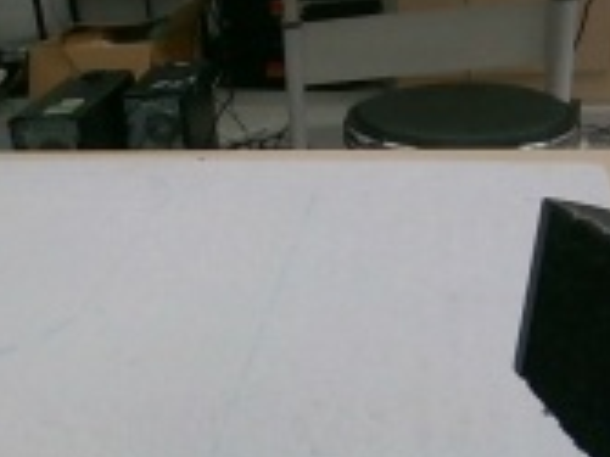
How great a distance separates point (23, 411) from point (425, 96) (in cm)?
110.8

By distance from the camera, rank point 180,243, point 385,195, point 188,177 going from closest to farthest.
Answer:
point 180,243, point 385,195, point 188,177

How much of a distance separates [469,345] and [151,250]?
0.139 m

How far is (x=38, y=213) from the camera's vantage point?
38.4 centimetres

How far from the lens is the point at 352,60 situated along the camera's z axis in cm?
193.9

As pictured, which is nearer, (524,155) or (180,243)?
(180,243)

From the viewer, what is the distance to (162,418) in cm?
23.5

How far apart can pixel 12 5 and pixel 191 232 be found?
10.978ft

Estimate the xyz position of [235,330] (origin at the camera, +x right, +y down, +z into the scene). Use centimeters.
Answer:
(-2.5, 3.5, 27.8)

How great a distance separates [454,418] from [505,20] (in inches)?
71.25

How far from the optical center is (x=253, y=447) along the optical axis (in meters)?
0.223

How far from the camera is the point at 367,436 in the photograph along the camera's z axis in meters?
0.227

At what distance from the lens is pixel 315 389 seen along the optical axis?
0.247 m

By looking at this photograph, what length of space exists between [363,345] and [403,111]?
982mm

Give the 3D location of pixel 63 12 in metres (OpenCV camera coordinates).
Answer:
(-1.060, -0.961, 3.375)

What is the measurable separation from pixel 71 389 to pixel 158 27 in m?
2.658

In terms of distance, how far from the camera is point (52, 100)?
5.720 feet

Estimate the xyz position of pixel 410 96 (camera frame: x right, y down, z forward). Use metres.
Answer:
(0.154, -0.203, 1.285)

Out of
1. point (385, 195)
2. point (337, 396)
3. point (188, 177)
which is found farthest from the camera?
point (188, 177)

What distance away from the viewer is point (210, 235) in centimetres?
34.9

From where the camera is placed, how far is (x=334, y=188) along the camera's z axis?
392 millimetres

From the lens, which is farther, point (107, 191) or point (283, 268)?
point (107, 191)

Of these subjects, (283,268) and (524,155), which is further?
(524,155)
